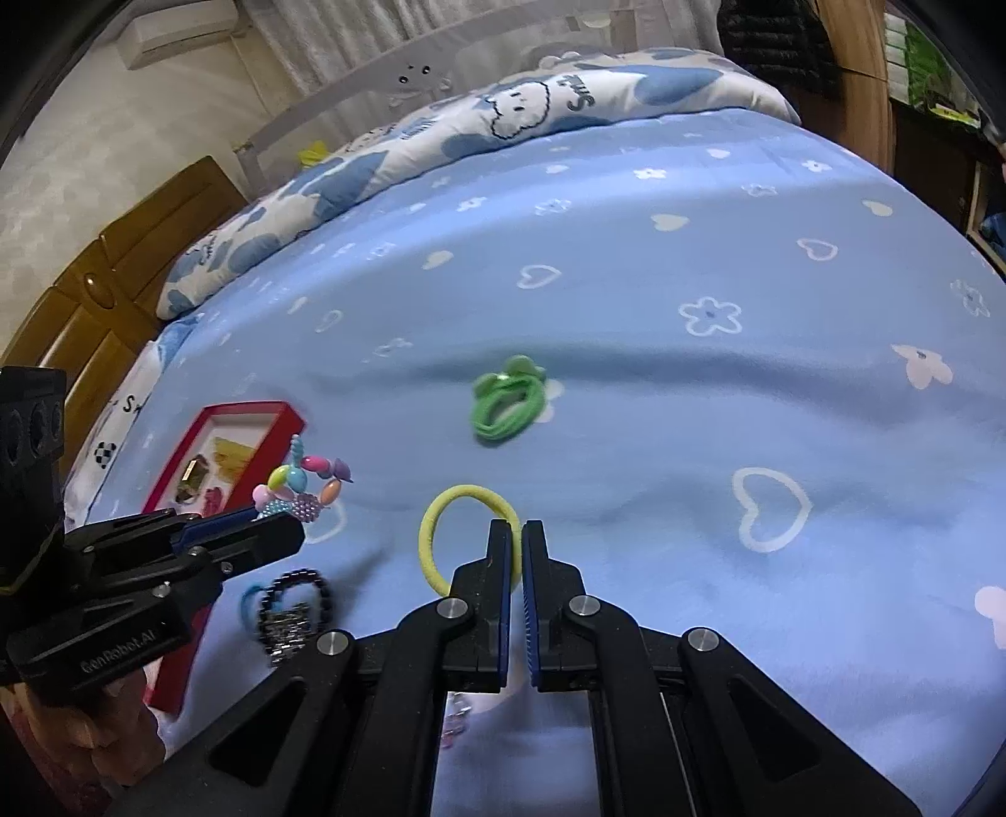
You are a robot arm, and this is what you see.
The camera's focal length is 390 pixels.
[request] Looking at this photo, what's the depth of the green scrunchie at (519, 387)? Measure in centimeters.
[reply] 22.0 cm
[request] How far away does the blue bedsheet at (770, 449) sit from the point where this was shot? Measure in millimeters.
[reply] 148 mm
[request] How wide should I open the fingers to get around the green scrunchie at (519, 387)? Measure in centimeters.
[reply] 5.0 cm
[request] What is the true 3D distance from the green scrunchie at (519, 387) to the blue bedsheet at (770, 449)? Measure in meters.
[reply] 0.139 m
